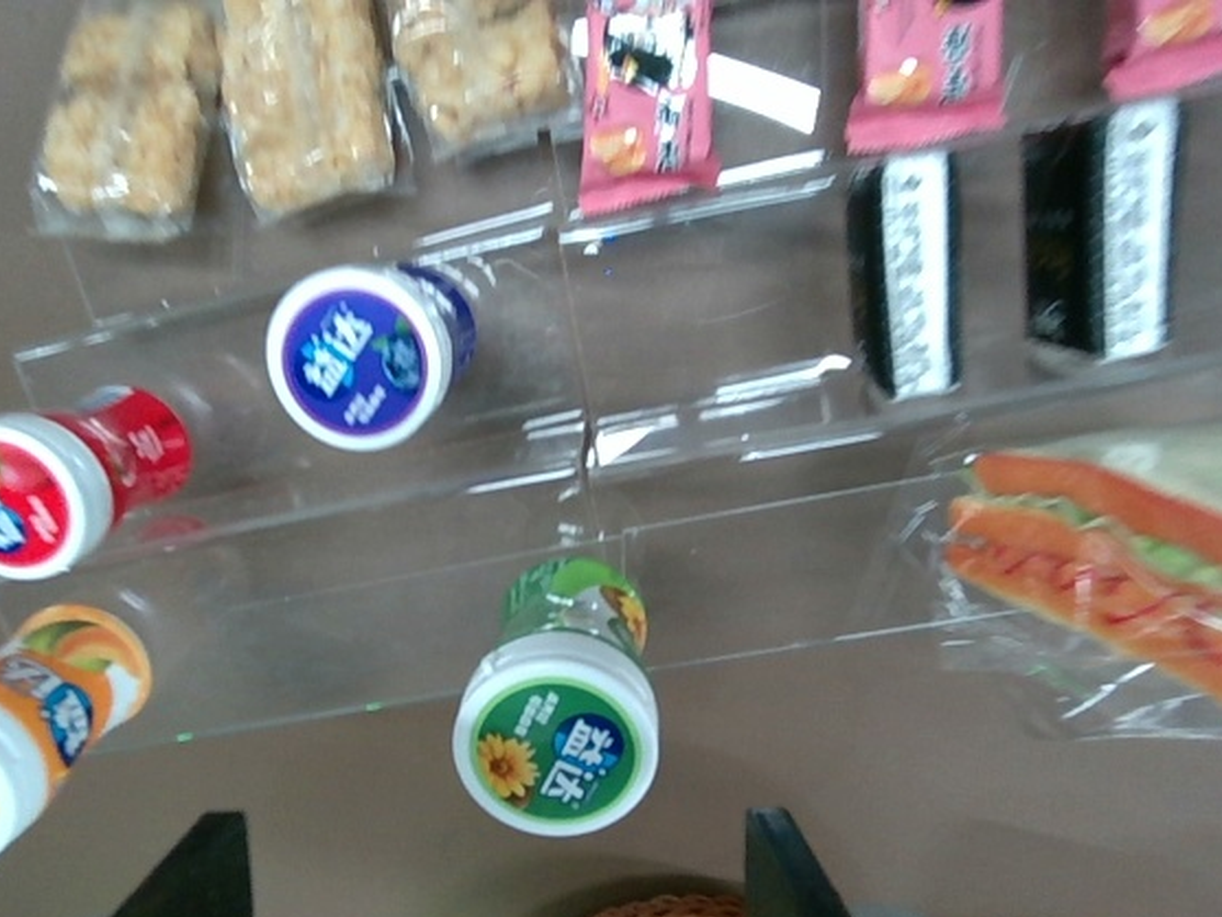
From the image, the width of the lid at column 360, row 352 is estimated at 0.057 m.
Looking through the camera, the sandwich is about 0.223 m away.
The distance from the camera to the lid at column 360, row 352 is 0.254 m.
